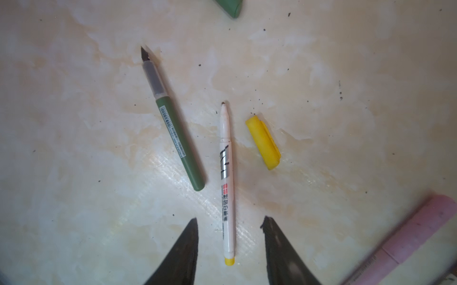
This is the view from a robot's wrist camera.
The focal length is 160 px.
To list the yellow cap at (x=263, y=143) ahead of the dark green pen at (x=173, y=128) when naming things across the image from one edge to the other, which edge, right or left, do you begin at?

Right

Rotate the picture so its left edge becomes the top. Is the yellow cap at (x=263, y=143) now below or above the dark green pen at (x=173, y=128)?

Below

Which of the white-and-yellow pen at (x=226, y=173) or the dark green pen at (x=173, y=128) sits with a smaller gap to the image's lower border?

The white-and-yellow pen

